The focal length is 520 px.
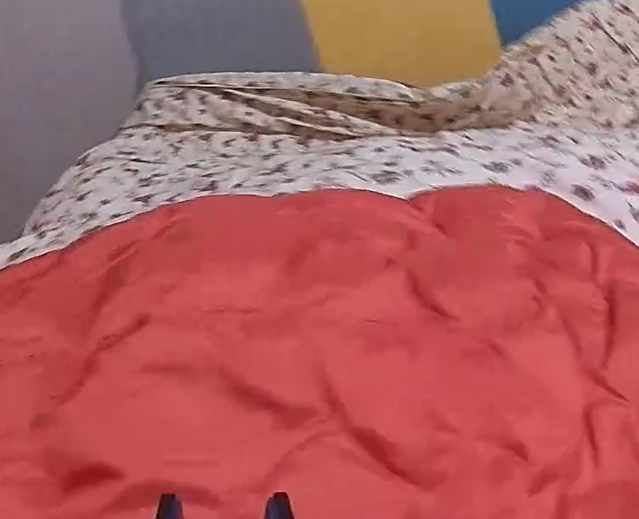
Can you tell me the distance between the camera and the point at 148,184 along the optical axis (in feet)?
2.47

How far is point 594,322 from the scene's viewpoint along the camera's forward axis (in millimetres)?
192

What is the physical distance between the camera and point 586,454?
0.15 m

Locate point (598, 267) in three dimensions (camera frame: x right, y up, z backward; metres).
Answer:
(0.133, 0.004, -0.222)

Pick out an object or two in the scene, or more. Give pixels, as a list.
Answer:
- large orange quilted garment (285, 393)

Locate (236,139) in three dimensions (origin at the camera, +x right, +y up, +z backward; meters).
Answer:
(-0.159, 0.248, -1.027)

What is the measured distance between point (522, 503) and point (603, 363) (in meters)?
0.07

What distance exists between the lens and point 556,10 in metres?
0.93

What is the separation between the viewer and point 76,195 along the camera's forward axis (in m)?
0.72

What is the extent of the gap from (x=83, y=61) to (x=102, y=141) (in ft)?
0.86

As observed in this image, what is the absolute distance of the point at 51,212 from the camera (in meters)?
0.69

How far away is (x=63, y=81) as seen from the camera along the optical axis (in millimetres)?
1354

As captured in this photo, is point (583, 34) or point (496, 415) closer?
point (496, 415)

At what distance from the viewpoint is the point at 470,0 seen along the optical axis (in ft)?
3.08

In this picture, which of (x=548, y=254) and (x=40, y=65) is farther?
(x=40, y=65)

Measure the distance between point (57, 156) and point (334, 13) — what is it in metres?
1.00

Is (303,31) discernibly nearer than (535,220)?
No

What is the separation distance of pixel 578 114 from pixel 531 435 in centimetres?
96.5
